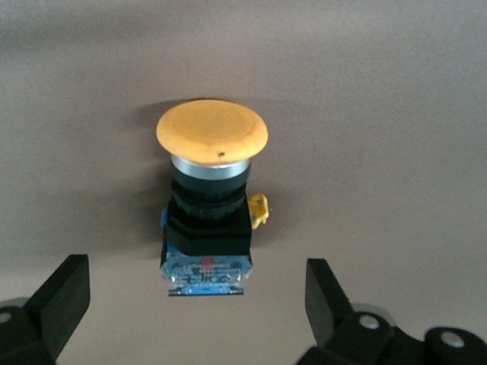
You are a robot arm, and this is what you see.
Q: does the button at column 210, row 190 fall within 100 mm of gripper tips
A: Yes.
